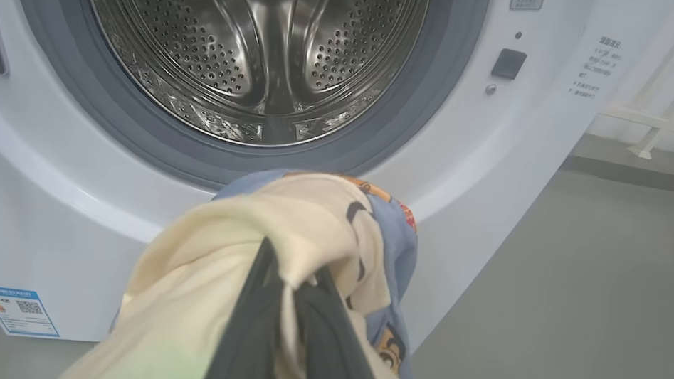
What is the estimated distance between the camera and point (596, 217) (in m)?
1.090

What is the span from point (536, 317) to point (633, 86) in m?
1.064

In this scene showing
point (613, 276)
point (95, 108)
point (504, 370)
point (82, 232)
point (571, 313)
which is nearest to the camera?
point (95, 108)

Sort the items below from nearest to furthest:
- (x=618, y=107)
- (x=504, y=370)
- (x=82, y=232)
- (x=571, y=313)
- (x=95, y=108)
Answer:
1. (x=95, y=108)
2. (x=82, y=232)
3. (x=504, y=370)
4. (x=571, y=313)
5. (x=618, y=107)

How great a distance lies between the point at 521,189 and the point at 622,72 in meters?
0.123

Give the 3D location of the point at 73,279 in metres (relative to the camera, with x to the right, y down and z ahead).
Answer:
(-0.281, 0.098, 0.346)

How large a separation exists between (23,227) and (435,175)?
0.391 meters

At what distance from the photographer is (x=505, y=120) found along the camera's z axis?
31.2 cm

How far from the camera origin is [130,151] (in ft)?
0.925

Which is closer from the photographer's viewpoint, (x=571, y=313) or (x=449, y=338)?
(x=449, y=338)

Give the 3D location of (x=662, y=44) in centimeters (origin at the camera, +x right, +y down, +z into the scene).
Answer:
(106.0, -47.4, 118.6)

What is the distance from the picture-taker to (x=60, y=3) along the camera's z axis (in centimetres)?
20.2

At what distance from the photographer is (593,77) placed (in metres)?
0.287

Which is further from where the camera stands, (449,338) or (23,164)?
(449,338)

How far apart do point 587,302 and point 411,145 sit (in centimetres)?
71.0

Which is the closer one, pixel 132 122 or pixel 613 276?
pixel 132 122

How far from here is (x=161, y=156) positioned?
0.288 metres

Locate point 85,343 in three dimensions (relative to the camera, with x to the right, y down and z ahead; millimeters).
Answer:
(-342, 212, 445)

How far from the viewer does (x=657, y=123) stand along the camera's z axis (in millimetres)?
1373

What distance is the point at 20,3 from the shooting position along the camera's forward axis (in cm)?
19.3

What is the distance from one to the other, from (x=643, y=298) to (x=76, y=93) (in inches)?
44.36

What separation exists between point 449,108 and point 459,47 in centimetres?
5.2

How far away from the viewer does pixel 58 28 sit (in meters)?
0.209
